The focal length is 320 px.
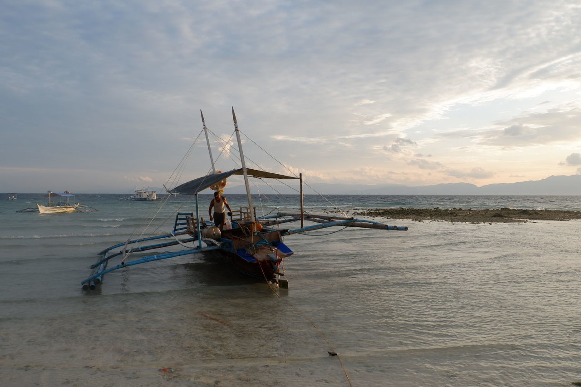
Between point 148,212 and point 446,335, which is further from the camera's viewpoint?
point 148,212

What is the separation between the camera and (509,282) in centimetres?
948

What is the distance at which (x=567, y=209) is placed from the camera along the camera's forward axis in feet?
165

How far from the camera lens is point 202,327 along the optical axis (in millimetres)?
6562

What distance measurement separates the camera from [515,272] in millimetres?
10586

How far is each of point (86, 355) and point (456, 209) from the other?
47.1 m

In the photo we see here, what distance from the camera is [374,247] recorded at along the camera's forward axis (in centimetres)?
1619

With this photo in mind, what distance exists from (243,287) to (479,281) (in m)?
7.07

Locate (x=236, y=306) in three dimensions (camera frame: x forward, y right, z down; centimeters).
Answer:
(787, -132, 275)

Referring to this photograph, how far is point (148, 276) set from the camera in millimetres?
11008

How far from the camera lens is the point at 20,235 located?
20766 millimetres

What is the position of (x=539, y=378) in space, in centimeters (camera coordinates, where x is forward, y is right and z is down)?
(464, 359, 266)

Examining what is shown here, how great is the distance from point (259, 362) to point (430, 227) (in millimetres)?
23032

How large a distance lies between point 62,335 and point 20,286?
497cm

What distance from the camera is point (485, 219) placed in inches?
1233

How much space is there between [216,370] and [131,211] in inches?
1850

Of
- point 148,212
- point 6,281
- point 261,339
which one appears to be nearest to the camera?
point 261,339

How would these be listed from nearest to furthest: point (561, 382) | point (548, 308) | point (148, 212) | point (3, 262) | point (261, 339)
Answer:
point (561, 382)
point (261, 339)
point (548, 308)
point (3, 262)
point (148, 212)

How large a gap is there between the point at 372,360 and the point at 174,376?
3.06 metres

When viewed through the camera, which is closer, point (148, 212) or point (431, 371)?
point (431, 371)

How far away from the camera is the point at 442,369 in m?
4.88

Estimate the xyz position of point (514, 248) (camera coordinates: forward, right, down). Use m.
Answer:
(15.19, 10.53, 2.61)

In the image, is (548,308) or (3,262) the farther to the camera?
(3,262)
